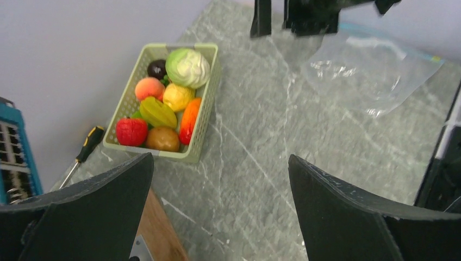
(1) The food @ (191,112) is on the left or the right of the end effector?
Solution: left
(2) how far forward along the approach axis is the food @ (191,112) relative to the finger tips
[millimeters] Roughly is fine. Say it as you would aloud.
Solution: two hundred eighty-seven millimetres
